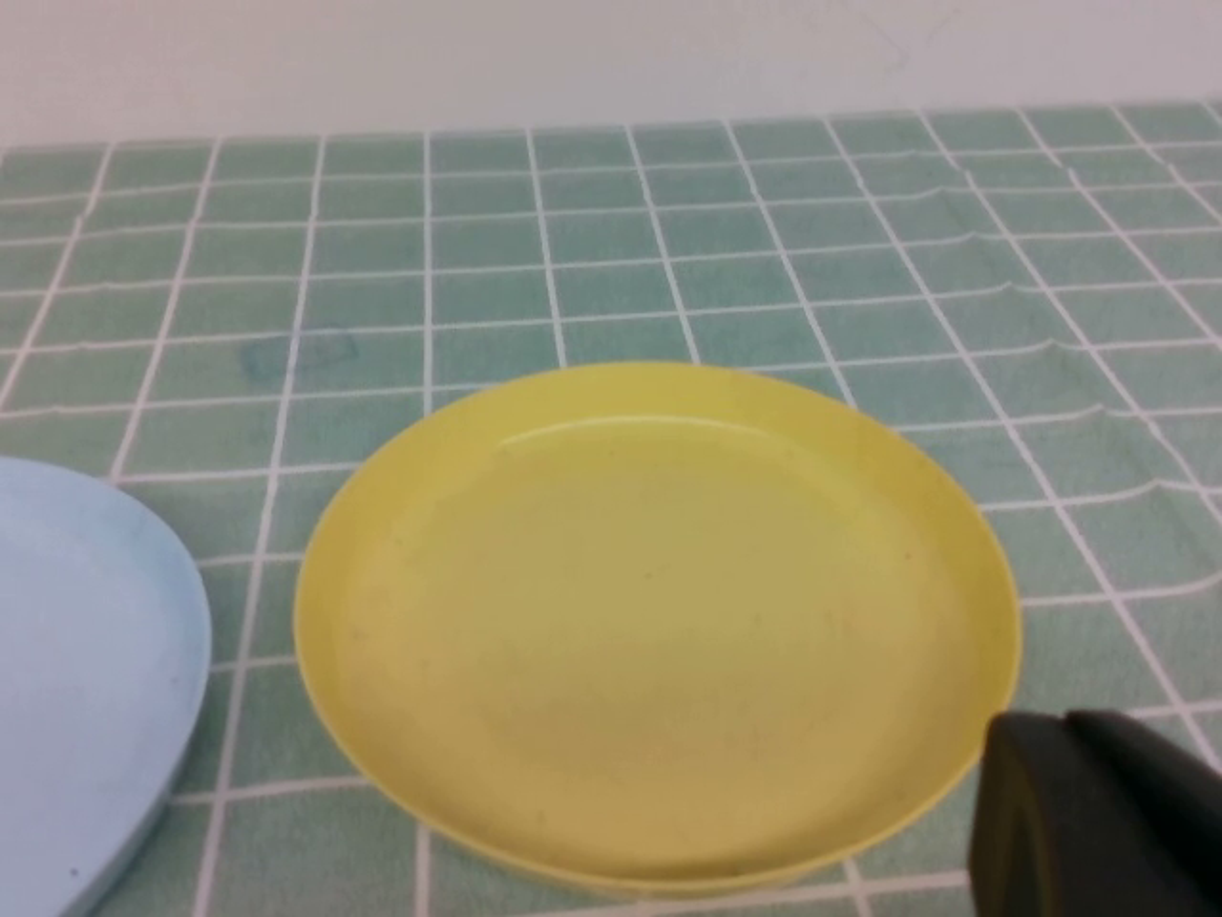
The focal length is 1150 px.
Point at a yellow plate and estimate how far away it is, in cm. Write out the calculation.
Pixel: (650, 610)
Endpoints: (294, 629), (1020, 629)
Apparent size = 1020 − 294 = 726 px
Physical size ≈ 18.6 cm
Distance = focal length × physical size / apparent size = 1150 × 18.6 / 726 = 29.5 cm
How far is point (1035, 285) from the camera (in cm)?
44.6
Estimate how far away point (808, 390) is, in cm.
37.2
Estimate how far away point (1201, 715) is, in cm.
30.3
